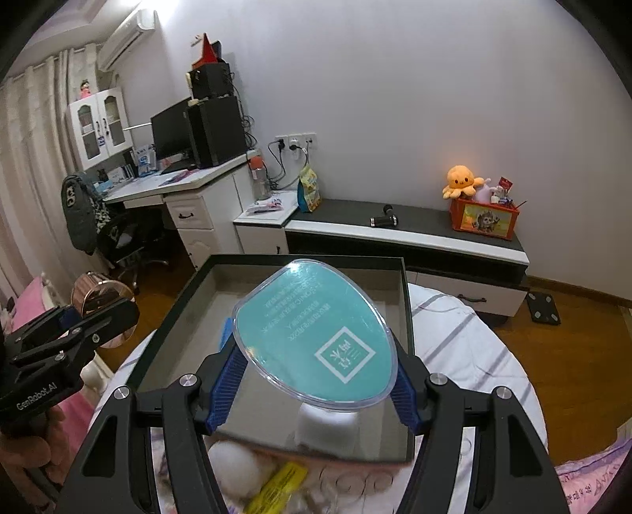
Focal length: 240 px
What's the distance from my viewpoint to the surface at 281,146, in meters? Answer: 1.243 meters
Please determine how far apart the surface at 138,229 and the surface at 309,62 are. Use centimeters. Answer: 157.1 centimeters
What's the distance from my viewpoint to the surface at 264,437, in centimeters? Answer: 19.0 centimeters
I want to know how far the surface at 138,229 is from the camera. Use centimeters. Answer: 145.9 centimeters
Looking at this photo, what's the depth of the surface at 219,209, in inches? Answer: 43.8 inches
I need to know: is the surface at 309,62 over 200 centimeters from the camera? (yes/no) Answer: no
